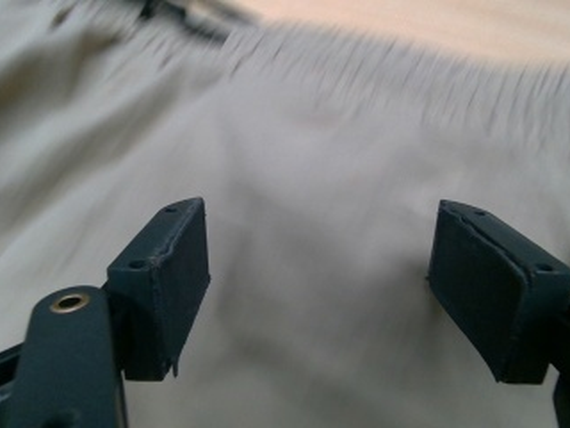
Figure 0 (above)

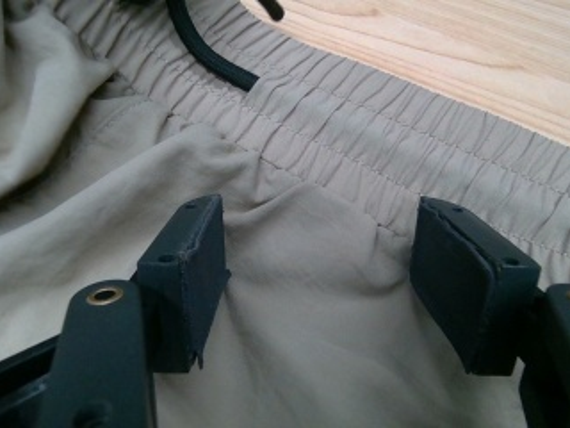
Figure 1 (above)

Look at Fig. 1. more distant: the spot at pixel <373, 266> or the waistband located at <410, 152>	the waistband located at <410, 152>
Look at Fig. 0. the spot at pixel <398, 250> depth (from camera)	13 cm
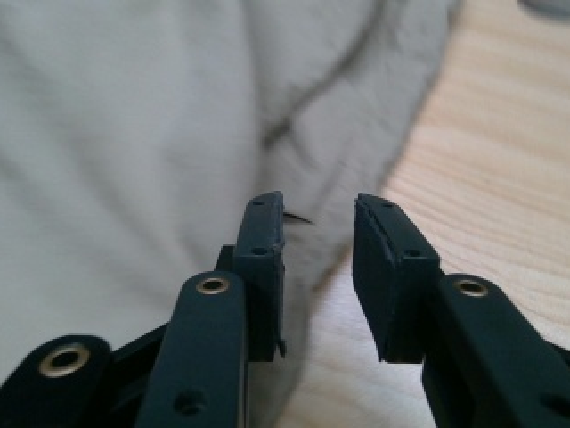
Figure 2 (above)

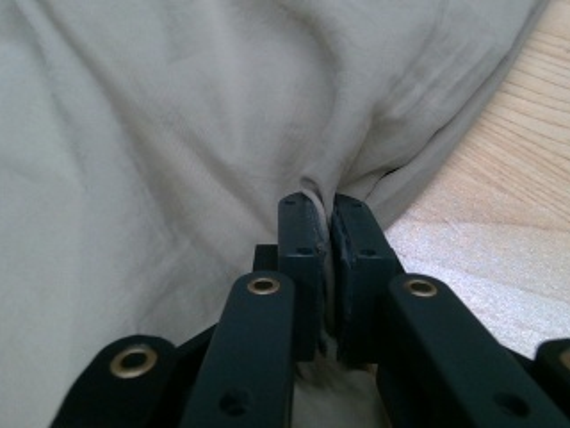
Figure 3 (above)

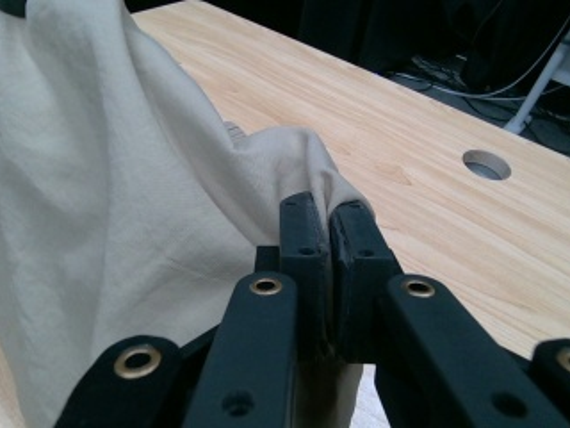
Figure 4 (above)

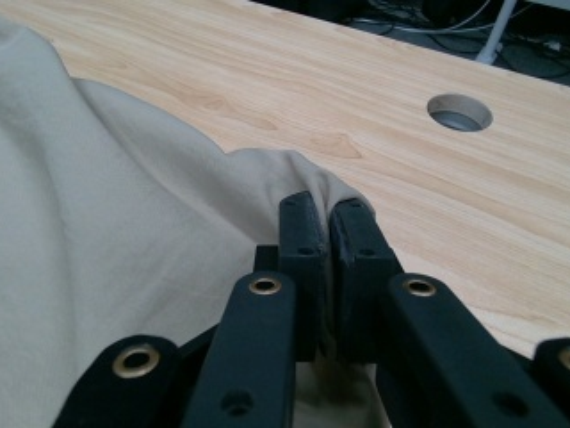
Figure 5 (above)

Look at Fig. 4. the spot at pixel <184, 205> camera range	12 cm
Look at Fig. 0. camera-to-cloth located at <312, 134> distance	18 cm
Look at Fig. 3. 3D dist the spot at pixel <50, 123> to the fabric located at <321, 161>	9 cm
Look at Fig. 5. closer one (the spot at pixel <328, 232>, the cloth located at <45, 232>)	the spot at pixel <328, 232>
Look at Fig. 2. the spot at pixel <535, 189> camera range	17 cm
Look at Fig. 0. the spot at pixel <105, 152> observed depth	18 cm
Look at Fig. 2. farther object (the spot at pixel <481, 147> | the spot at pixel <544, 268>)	the spot at pixel <481, 147>
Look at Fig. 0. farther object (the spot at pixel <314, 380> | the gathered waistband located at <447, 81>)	the gathered waistband located at <447, 81>
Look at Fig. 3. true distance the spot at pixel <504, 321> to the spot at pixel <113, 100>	13 cm
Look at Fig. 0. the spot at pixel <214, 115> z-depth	19 cm
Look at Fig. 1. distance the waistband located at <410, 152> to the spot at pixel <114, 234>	10 cm
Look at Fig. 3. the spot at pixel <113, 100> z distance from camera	12 cm
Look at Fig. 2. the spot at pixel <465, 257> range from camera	15 cm
